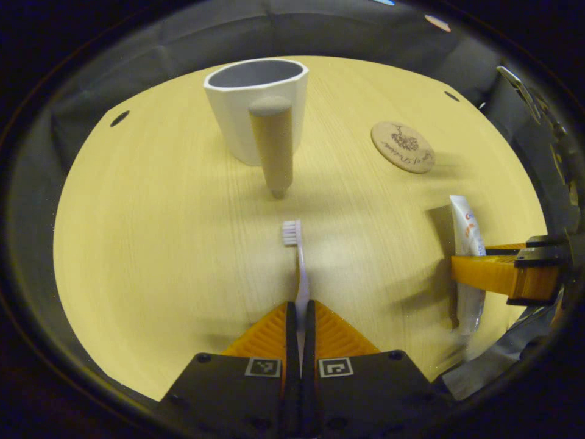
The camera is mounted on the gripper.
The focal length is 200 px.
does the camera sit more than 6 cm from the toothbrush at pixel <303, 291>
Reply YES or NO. YES
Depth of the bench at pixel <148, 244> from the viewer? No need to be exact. 16 cm
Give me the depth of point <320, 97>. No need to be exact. 24 cm
